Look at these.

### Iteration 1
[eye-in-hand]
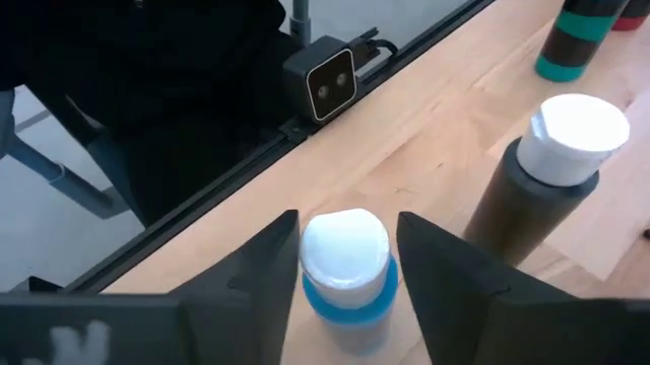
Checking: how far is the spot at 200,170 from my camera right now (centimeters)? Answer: 53.4
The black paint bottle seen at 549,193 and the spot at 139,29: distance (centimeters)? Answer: 53.6
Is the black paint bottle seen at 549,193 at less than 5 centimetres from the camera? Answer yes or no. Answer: No.

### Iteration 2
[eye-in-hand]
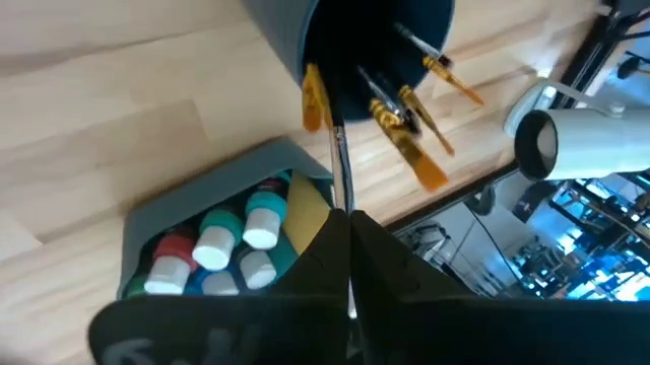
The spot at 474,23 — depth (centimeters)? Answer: 35.5
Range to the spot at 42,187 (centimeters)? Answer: 24.0
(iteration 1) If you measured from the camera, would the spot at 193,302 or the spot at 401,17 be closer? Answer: spot at 193,302
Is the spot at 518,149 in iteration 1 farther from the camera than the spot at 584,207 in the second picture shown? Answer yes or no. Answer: No.
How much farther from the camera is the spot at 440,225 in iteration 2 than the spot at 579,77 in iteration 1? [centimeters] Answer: 298.0
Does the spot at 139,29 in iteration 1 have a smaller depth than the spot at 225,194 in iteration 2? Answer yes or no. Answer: No.
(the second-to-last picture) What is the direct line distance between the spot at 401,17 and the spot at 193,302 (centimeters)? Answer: 187.1
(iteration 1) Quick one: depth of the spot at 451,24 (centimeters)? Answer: 31.6
